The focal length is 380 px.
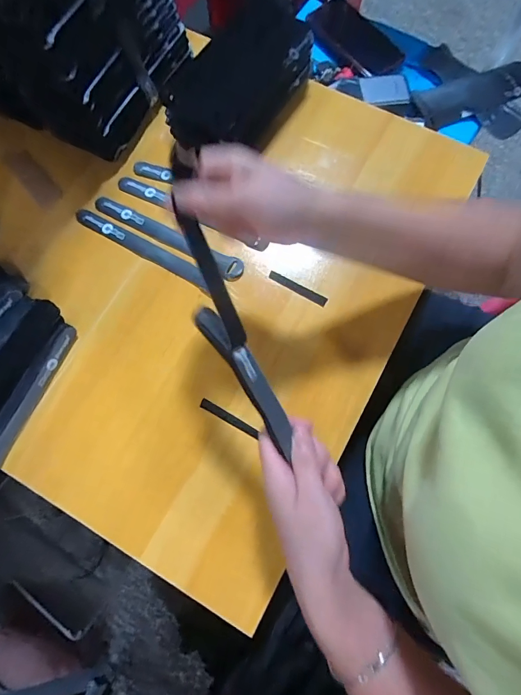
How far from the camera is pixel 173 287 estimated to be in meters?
0.429

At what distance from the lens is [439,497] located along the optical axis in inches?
9.35

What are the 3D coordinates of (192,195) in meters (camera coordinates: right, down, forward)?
(-0.052, -0.115, 0.287)

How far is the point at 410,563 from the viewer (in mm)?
243

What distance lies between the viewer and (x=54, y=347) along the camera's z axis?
408mm

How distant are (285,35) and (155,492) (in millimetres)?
544

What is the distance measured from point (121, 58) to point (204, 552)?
1.800 ft

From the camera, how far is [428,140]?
0.490m

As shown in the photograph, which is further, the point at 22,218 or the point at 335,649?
the point at 22,218

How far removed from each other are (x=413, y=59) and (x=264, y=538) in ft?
2.576

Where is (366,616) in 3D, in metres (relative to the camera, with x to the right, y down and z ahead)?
(0.076, 0.193, 0.273)

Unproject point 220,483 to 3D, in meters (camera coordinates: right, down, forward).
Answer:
(-0.039, 0.135, 0.376)

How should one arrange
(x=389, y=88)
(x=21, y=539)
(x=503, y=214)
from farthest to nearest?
(x=21, y=539) > (x=389, y=88) > (x=503, y=214)

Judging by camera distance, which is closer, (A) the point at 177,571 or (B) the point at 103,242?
(A) the point at 177,571

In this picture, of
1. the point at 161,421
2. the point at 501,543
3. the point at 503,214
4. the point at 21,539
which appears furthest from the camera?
the point at 21,539

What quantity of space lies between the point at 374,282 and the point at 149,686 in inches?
35.38

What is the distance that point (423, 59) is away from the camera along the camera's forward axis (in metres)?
0.654

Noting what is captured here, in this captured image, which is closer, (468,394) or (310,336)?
(468,394)

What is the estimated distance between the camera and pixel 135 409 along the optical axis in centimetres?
39.4

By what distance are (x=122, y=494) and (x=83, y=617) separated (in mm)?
608

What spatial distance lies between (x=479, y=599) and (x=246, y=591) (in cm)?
21.9

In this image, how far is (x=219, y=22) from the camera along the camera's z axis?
1.115 meters

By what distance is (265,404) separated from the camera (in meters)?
0.298
